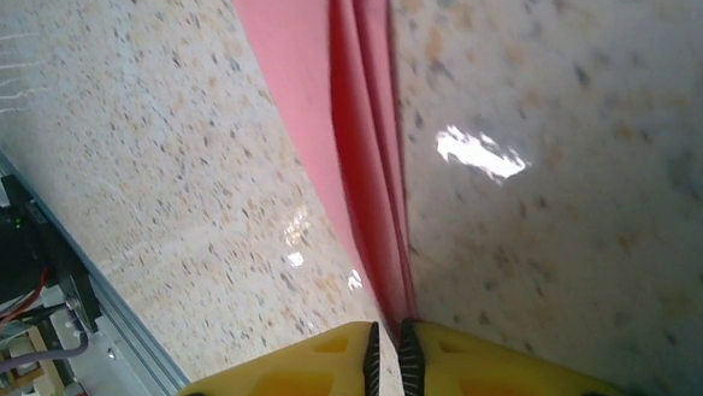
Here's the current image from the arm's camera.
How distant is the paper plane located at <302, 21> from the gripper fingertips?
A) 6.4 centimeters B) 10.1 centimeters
A)
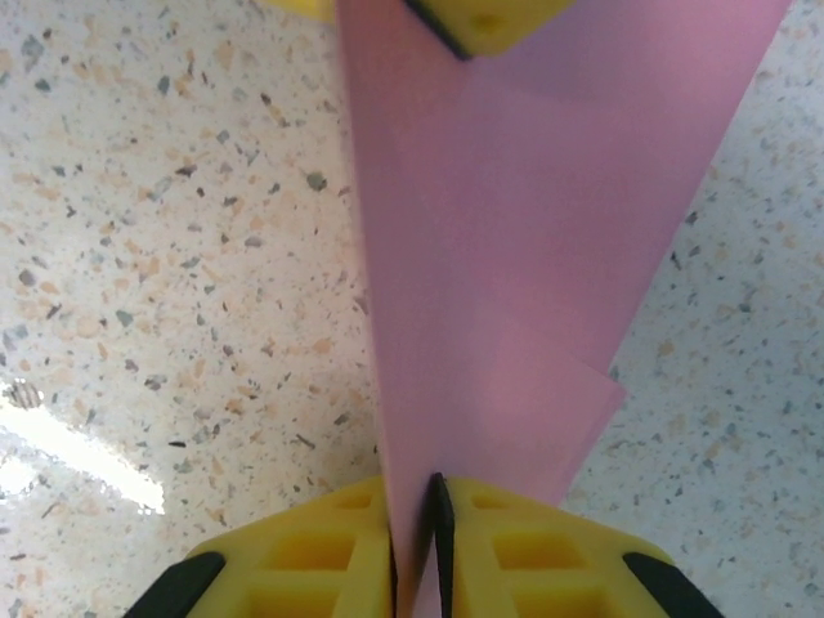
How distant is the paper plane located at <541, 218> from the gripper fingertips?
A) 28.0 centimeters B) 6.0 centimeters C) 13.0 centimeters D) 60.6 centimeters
B)
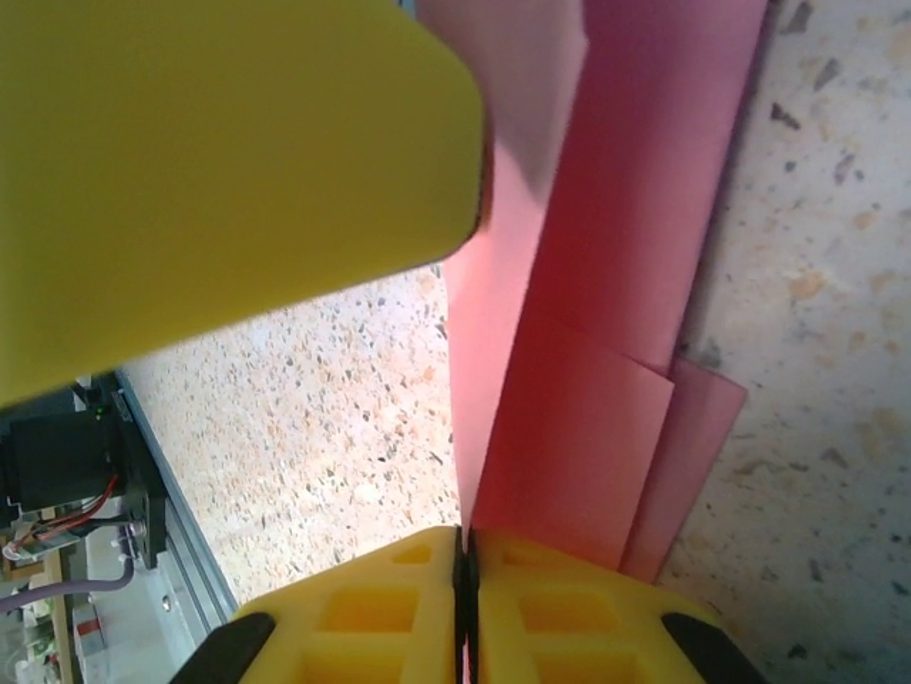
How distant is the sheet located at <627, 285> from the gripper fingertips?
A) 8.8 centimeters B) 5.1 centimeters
B)
